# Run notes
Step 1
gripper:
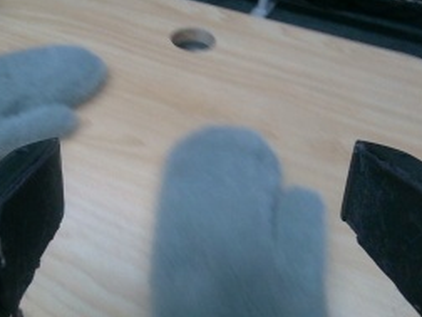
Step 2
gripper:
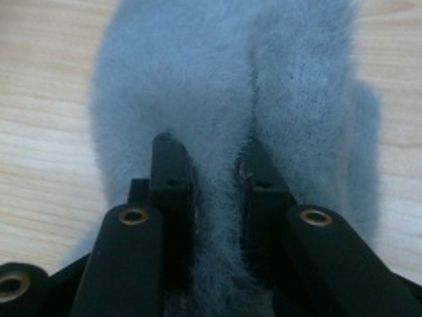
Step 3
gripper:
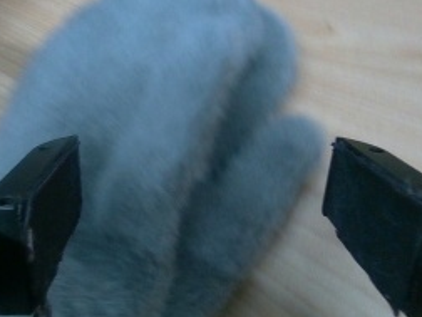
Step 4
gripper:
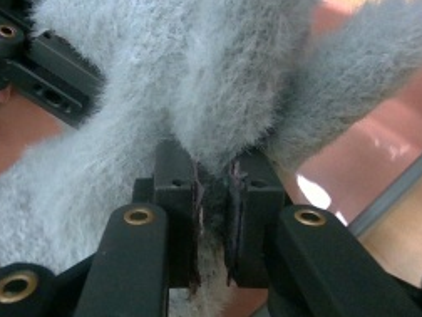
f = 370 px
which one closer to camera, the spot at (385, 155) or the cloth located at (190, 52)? the cloth located at (190, 52)
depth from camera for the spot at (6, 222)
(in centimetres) 12.6 centimetres
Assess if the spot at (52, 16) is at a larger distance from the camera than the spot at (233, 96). yes
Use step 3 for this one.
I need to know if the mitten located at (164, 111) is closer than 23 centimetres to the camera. yes
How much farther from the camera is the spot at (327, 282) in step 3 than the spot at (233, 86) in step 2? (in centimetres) 4.1 centimetres
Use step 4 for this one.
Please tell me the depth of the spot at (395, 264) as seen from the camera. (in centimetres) 20.1 centimetres
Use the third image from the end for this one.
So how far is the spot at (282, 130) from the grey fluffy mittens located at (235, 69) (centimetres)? 2.3 centimetres
